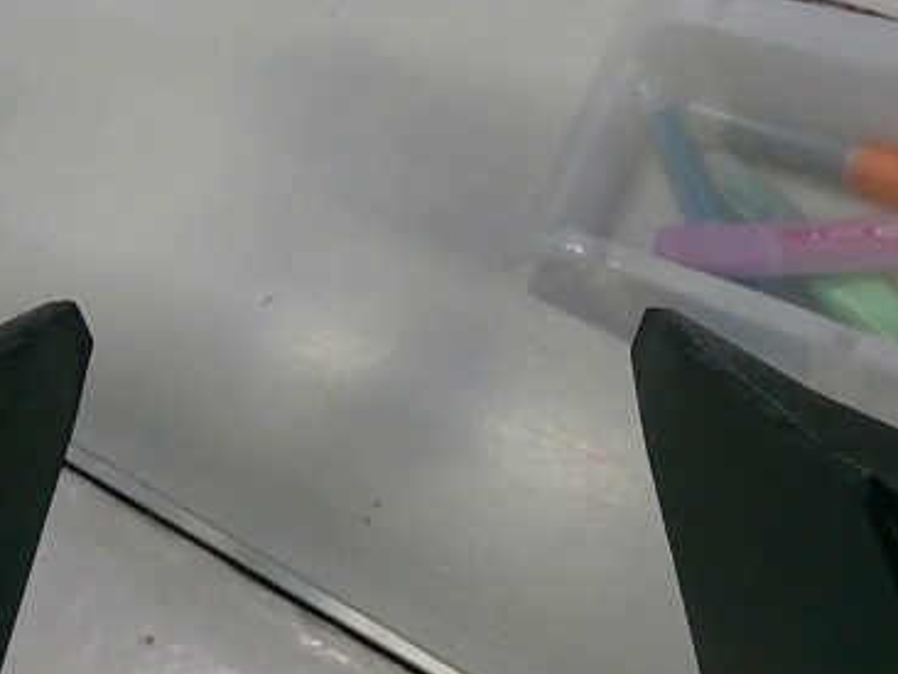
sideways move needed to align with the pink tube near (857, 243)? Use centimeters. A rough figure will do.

Right by 19 cm.

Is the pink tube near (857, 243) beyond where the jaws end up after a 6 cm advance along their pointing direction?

Yes.

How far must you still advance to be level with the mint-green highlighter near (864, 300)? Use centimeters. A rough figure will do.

13 cm.

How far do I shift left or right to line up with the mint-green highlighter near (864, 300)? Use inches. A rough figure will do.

Right by 7 in.

